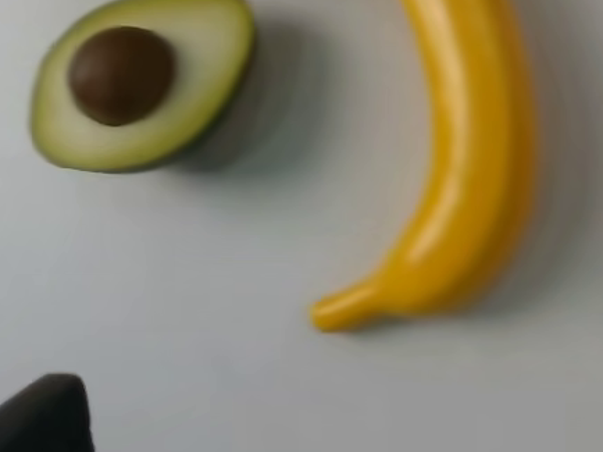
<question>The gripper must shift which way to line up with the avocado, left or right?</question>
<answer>left</answer>
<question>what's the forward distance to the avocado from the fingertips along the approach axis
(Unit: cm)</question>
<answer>19.0</answer>
